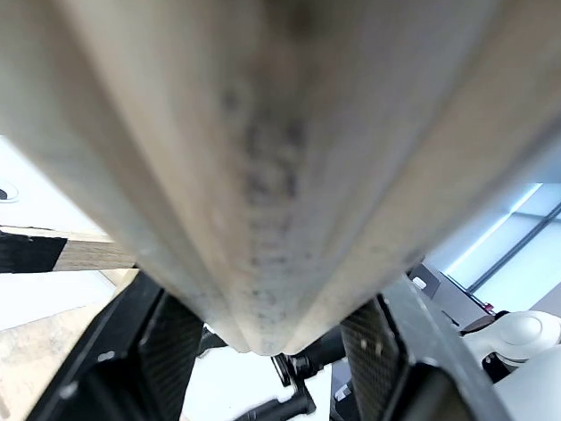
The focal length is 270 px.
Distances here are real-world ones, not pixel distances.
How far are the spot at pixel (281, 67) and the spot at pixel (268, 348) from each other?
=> I get 0.089 meters.
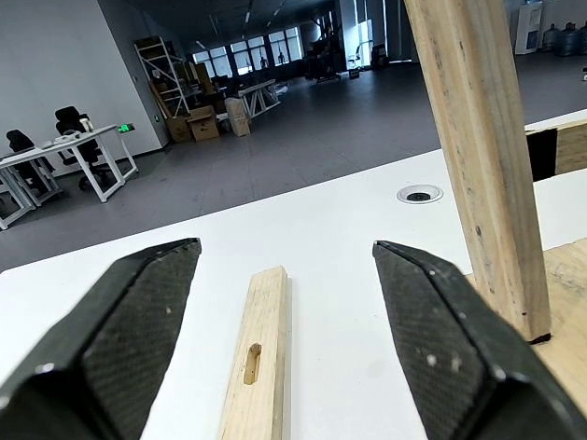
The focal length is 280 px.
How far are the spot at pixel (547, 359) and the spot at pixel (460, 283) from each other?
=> I get 0.155 meters.
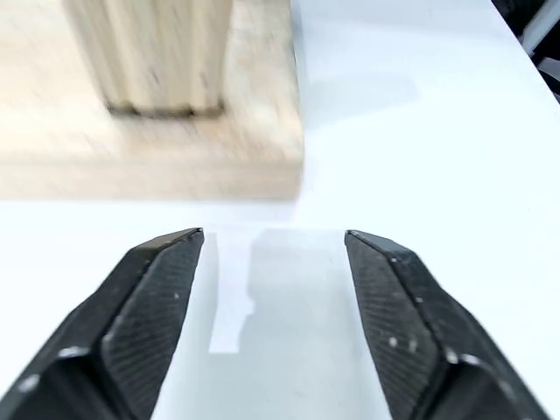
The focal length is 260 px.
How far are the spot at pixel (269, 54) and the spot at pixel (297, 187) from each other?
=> I get 0.063 meters.
